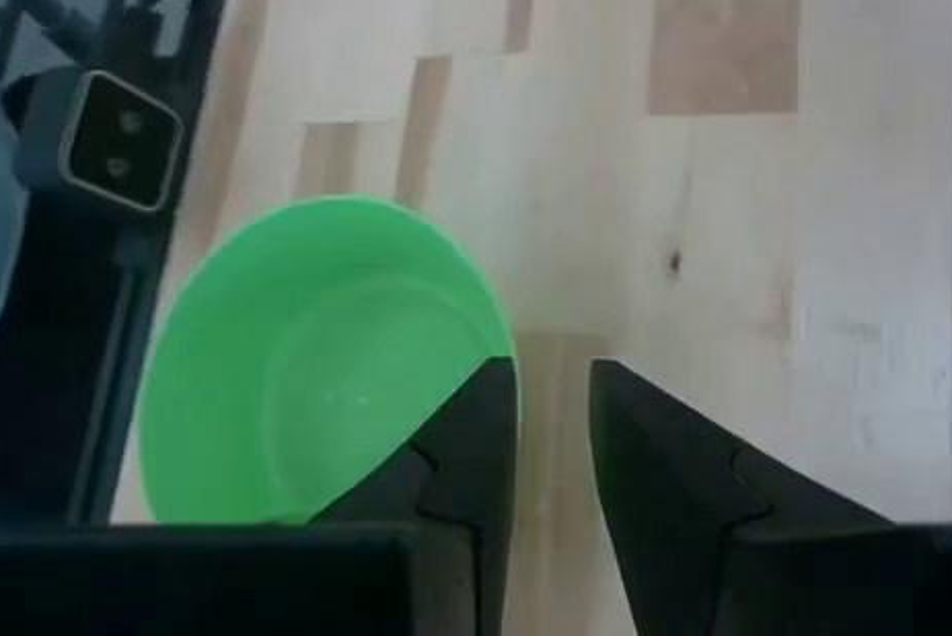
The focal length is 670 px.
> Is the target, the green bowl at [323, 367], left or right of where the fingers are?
Left.
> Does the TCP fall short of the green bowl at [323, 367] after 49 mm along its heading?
Yep.
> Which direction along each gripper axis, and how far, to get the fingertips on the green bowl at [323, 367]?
Left: 67 mm, down: 58 mm and forward: 112 mm.
